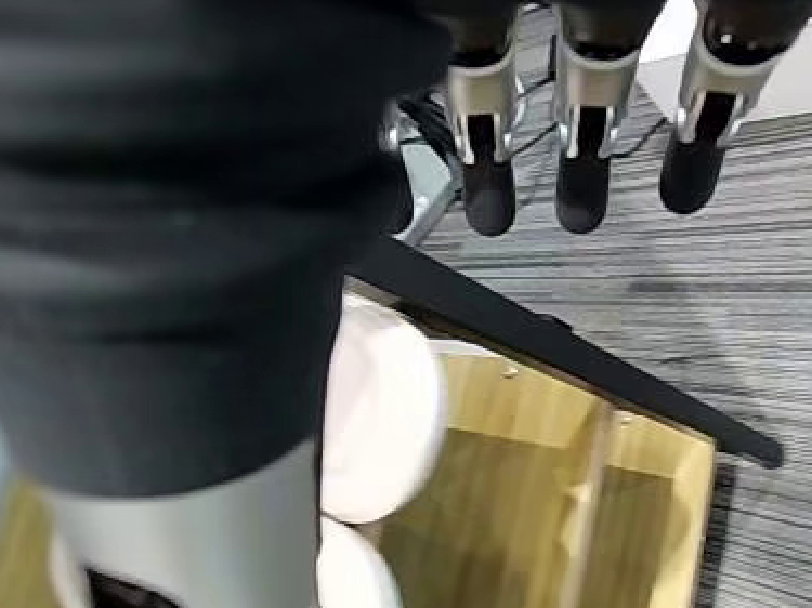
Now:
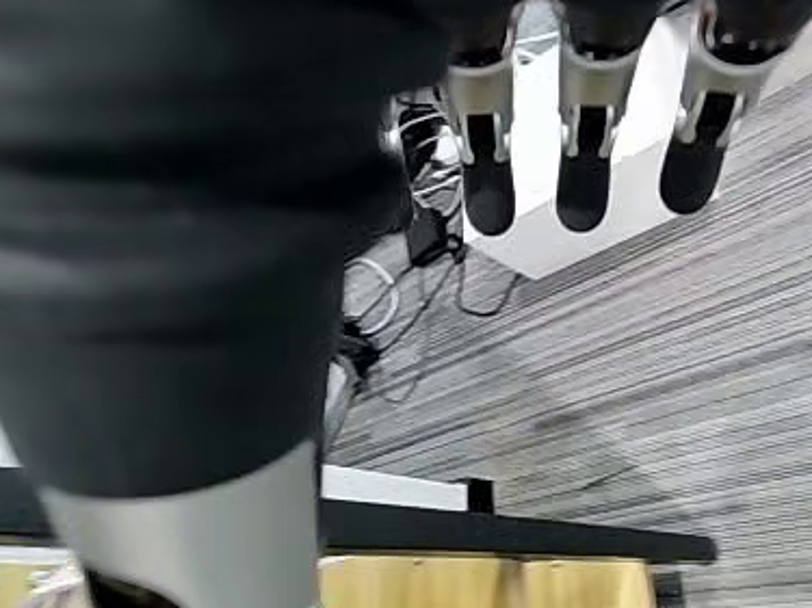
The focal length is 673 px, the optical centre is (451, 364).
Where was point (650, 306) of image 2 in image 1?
[802, 199]
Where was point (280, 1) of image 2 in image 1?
on the gripper
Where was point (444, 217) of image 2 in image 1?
hidden
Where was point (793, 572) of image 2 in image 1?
out of view
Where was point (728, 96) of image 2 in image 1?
on the gripper
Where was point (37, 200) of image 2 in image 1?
on the gripper
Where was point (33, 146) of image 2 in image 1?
on the gripper
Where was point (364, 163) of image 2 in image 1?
on the gripper
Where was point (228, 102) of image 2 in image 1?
on the gripper
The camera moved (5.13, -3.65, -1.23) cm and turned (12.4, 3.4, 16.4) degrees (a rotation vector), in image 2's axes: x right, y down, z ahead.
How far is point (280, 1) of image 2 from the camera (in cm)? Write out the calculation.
In image 1: it moves with the camera, so can't triangulate
Depth by eye ≈ 4.0 cm
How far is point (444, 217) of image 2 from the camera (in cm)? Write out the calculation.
In image 1: hidden, so can't triangulate
Depth by eye ≈ 94.6 cm
